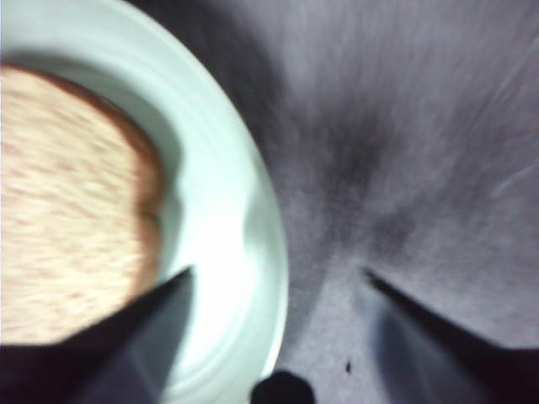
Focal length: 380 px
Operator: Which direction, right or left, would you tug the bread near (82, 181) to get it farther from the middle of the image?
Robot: left
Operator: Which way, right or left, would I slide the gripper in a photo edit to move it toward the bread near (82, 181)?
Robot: left
